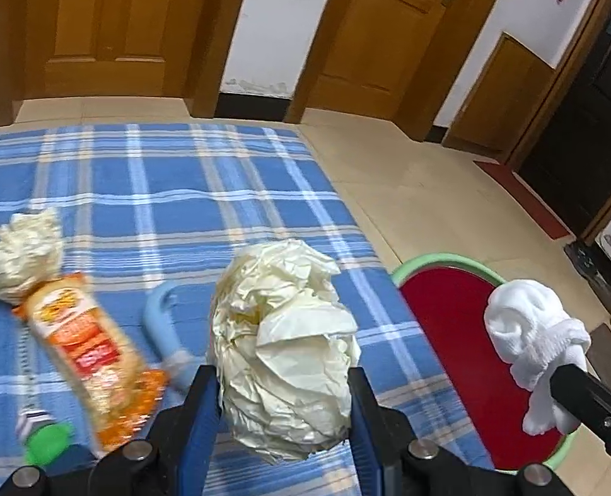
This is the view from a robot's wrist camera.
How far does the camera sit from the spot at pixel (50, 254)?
roughly 0.188 m
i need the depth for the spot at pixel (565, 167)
roughly 2.308 m
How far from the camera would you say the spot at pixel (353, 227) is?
roughly 0.346 m
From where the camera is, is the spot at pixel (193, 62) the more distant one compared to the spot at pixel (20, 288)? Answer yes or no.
yes
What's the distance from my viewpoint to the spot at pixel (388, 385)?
roughly 0.238 m
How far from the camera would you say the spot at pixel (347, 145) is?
roughly 1.834 m
